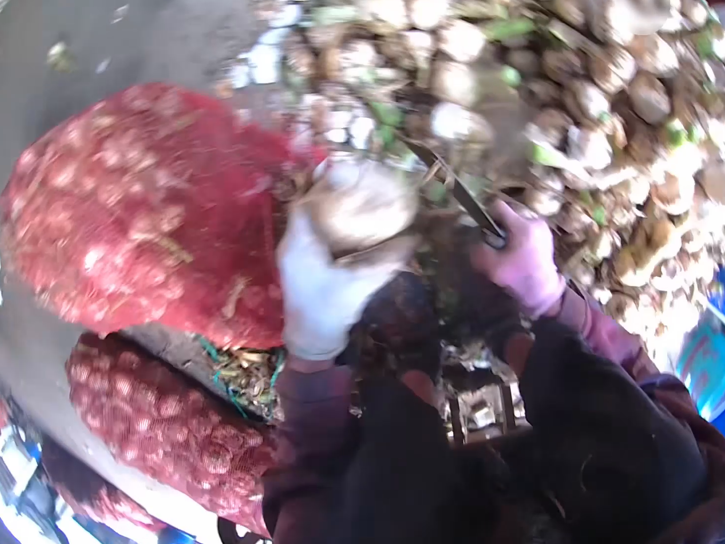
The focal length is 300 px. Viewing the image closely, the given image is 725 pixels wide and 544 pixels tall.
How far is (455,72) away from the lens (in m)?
0.256

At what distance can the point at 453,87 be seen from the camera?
0.272 meters

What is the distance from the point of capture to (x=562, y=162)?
8.79 inches

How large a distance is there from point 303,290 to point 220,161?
30.8 centimetres

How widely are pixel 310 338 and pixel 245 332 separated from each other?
0.322 m

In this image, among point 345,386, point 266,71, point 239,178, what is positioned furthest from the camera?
point 239,178

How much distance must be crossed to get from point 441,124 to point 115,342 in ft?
2.478

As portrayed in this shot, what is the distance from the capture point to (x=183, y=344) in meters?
0.562

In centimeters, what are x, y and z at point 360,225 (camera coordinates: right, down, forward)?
(-0.1, -2.8, 18.1)

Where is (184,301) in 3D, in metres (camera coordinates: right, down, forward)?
(-0.315, 0.057, 0.470)

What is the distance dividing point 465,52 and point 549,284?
25.8cm

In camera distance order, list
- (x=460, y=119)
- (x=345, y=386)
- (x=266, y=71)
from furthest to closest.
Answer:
1. (x=266, y=71)
2. (x=460, y=119)
3. (x=345, y=386)

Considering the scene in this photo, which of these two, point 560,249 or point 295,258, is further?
point 560,249

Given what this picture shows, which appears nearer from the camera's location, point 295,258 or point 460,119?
point 295,258

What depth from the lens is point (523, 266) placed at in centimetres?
25.6

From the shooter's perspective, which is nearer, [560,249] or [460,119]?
[460,119]

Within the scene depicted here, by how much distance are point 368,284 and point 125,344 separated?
0.659m

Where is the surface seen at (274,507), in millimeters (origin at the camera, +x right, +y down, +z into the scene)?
(-87, 238, 226)

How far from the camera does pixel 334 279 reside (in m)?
0.195

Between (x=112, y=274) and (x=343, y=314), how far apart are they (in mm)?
387

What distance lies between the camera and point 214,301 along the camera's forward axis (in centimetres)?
46.2

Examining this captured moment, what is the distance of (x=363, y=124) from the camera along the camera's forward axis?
359 mm

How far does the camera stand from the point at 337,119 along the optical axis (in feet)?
1.116
